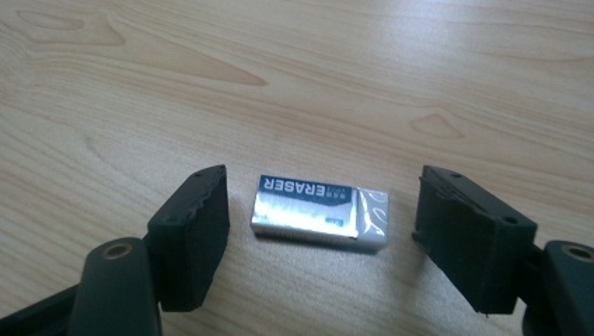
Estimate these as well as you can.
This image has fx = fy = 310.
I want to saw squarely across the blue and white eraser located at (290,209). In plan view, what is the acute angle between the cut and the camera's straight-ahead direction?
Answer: 8°
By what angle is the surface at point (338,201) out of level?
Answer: 9°
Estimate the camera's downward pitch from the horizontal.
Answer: 65°
